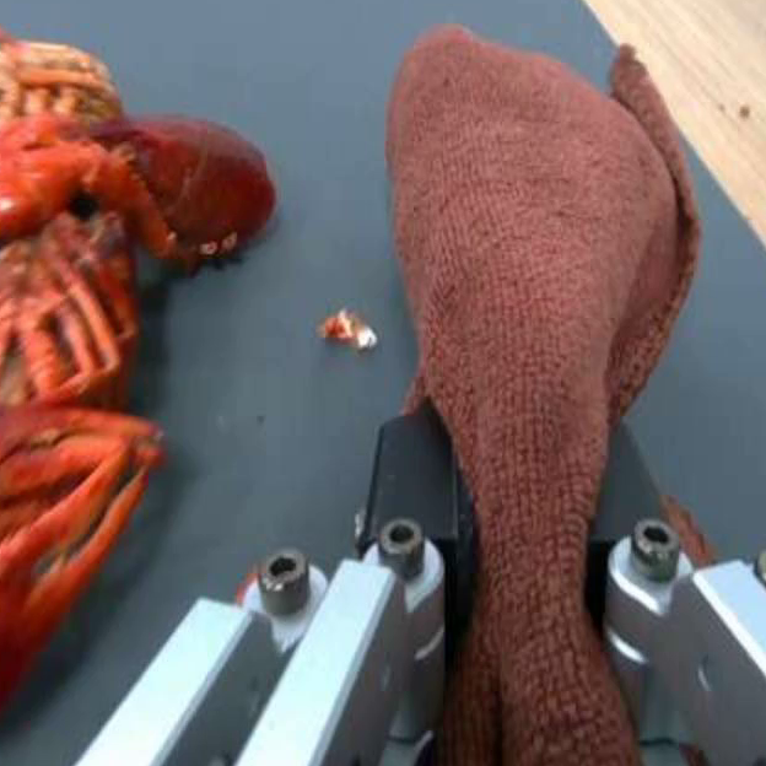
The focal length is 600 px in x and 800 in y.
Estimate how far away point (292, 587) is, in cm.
8.5
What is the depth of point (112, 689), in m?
0.122
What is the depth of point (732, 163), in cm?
26.8
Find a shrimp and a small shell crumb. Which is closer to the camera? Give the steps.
Shrimp: at (3, 312), depth ≈ 14.3 cm
Small shell crumb: at (348, 332), depth ≈ 17.2 cm
Comparison: 14.3 < 17.2
Answer: shrimp
